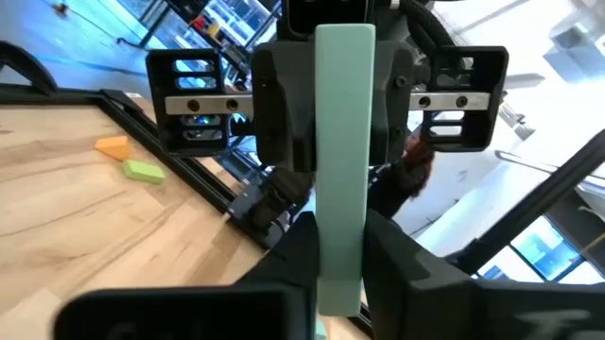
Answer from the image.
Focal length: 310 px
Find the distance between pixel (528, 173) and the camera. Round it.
Close to 160in.

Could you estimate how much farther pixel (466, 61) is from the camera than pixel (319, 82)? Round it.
My estimate is 3in.

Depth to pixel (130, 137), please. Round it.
About 22in.

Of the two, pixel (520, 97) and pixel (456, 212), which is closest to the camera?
Looks like pixel (520, 97).

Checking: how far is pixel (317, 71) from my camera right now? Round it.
3in, roughly.

